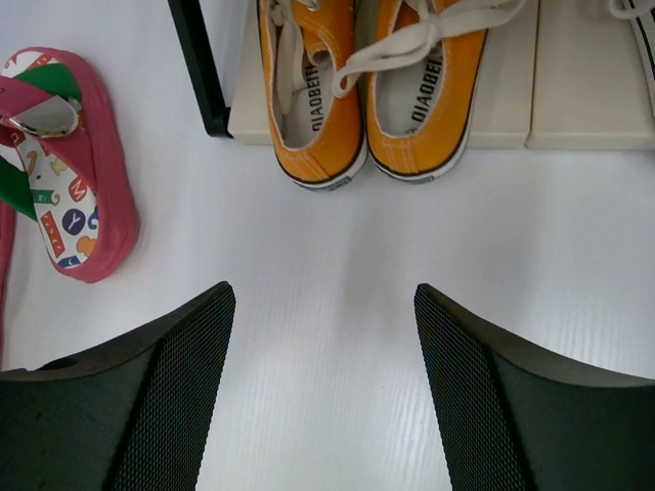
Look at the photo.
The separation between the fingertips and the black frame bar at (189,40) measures 25.2 centimeters.
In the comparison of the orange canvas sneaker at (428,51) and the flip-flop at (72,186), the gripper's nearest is the orange canvas sneaker.
